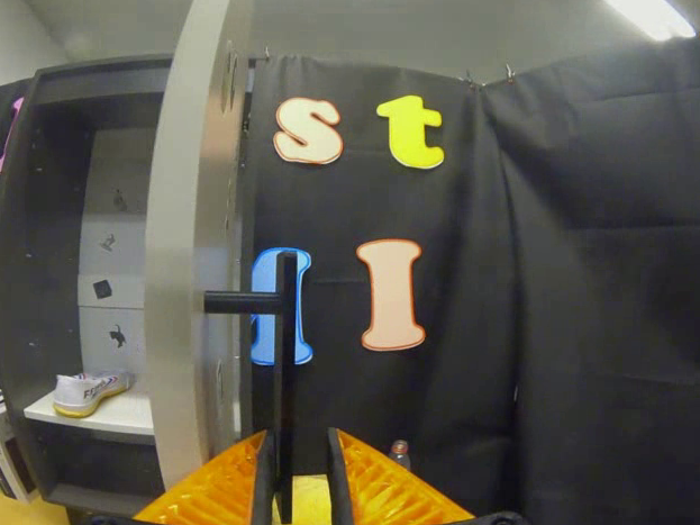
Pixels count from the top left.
<question>depth of the surface at (x=264, y=142)
No need to be exact.</question>
<answer>82 cm</answer>
<question>Based on this photo, what's the distance between the surface at (x=428, y=236) and the surface at (x=437, y=209)? No need to be exact.</question>
<answer>8 cm</answer>
<question>Could you tell me how far apart the surface at (x=264, y=142) and the surface at (x=373, y=73) really are? No need to be exact.</question>
<answer>40 cm</answer>
<question>How much is the distance from the surface at (x=144, y=73) to the surface at (x=584, y=451)? No need to be exact.</question>
<answer>121 cm</answer>
<question>Report the depth value at the surface at (x=144, y=73). No need to be exact.</question>
<answer>45 cm</answer>
